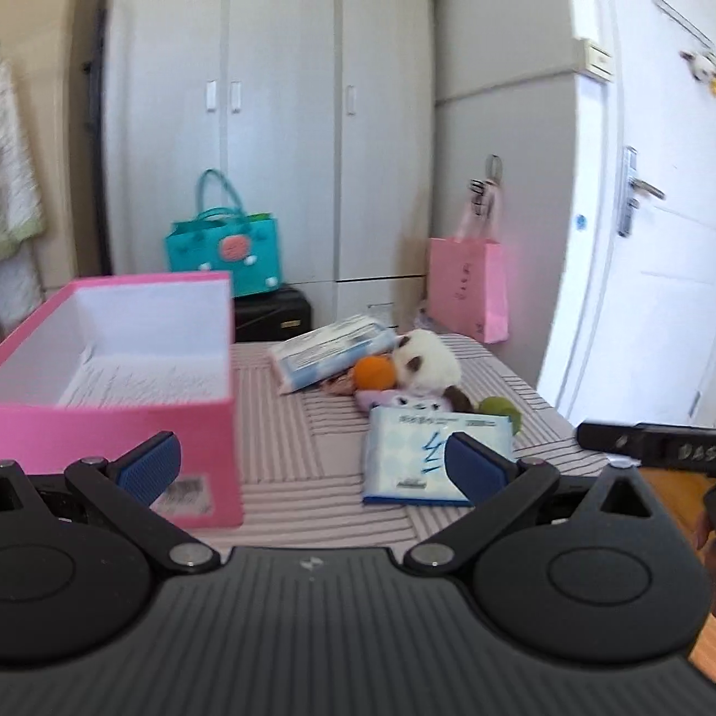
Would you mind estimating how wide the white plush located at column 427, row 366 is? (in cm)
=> Just about 6.2 centimetres.
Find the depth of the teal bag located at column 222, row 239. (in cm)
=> About 101.6 centimetres from the camera.
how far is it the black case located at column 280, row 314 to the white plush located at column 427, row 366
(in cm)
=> About 74.5 centimetres apart.
